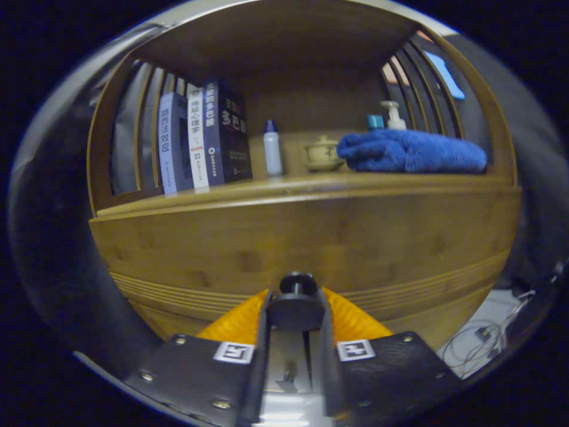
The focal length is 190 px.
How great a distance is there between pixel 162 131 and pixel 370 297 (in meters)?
0.442

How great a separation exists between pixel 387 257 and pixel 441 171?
12.1 centimetres

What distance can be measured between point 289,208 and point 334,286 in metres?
0.079

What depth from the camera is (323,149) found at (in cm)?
33.9

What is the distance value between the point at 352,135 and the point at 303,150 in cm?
22.5

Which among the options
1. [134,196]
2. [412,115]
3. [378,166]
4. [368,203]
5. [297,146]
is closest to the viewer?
[368,203]

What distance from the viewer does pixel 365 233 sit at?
0.411 ft

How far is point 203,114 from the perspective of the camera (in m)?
0.306

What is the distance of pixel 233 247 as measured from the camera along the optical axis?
0.139 meters

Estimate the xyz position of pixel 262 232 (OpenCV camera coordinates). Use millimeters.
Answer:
(-15, 15, 133)

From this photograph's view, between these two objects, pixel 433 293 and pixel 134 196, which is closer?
pixel 433 293

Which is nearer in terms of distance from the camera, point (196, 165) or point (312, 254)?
point (312, 254)

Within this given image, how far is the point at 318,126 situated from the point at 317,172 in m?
0.171

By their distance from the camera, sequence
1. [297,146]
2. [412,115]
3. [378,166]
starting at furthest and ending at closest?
[297,146], [412,115], [378,166]

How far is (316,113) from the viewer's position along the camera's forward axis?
0.425 metres

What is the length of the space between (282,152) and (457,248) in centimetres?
42.6

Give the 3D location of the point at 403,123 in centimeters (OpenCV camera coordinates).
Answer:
(25.7, -23.4, 32.3)

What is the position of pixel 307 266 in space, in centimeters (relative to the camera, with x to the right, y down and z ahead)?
(1.6, 4.5, 13.7)

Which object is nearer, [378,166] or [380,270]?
[380,270]

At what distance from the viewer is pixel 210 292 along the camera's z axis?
152 mm

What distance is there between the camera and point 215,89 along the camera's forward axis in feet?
0.959

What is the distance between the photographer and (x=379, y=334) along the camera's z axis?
70mm

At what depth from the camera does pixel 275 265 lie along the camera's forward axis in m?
0.139
